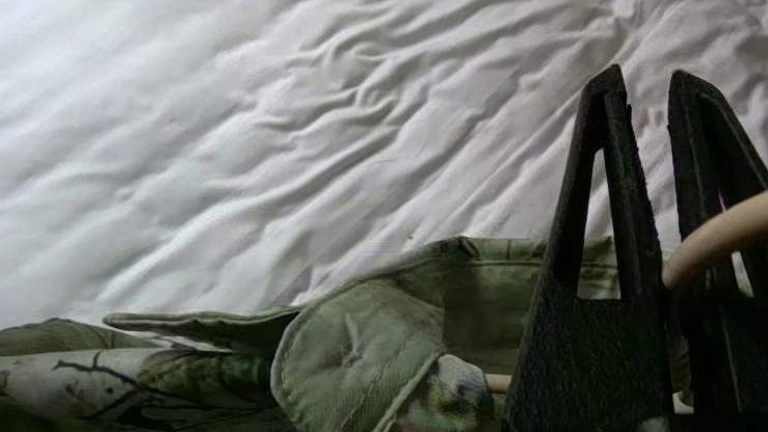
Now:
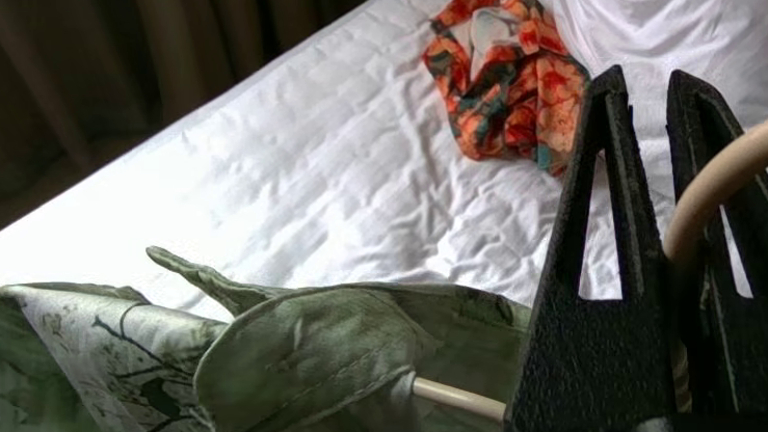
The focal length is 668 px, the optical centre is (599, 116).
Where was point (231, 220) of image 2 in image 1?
out of view
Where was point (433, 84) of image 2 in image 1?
out of view
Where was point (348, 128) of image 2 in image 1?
out of view
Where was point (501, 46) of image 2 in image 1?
out of view
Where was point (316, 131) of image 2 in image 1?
out of view
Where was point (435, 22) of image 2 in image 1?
out of view
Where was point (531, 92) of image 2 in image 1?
out of view
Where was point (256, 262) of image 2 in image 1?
out of view
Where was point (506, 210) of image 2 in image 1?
out of view
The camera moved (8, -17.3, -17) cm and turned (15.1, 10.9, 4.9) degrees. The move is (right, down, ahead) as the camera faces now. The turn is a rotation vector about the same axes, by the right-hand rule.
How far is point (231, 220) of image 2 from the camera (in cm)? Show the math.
Match in image 1: out of view, so can't triangulate
Depth ≈ 92.9 cm
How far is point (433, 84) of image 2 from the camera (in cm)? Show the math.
Match in image 1: out of view, so can't triangulate
Depth ≈ 117.5 cm
